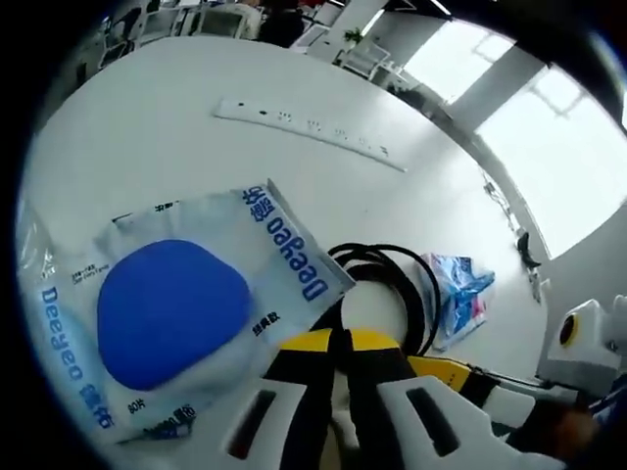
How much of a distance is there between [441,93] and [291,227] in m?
3.468

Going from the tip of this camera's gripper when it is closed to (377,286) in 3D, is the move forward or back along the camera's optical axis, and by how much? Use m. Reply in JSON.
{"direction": "forward", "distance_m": 0.049}

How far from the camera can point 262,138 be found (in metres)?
0.192

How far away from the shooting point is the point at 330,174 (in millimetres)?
215

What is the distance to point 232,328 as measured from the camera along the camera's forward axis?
0.098m

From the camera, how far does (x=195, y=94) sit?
0.586 feet

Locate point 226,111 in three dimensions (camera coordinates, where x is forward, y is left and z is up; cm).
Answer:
(18.9, 12.8, 15.7)

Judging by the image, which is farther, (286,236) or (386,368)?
(286,236)

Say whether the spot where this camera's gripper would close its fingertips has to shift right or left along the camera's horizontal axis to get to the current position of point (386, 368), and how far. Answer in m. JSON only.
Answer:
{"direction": "right", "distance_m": 0.022}

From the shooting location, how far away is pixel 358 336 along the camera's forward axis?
3.71 inches

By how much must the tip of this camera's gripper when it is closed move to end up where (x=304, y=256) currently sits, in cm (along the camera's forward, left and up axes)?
(0.5, 1.6, 4.1)

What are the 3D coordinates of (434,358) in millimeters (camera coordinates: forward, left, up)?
(106, -65, -75)

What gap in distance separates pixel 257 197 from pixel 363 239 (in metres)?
0.103

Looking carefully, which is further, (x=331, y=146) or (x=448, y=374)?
(x=331, y=146)

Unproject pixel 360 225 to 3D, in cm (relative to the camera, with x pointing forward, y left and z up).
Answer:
(19.8, -2.5, 1.5)

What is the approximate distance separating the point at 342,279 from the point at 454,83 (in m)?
3.493

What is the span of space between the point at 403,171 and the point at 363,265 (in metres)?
0.214

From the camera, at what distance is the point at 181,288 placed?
9.0 cm

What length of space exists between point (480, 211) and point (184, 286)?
2.124 ft

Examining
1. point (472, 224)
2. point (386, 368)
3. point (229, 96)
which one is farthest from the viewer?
point (472, 224)

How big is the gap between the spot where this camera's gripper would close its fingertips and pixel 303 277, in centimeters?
3.3

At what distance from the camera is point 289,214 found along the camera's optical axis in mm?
136

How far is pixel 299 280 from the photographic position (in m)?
0.127

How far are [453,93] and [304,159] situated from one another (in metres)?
3.268

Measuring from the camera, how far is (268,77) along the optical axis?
282 millimetres

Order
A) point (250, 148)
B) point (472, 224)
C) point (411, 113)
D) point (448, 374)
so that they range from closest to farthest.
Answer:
point (448, 374), point (250, 148), point (472, 224), point (411, 113)

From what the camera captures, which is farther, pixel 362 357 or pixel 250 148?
pixel 250 148
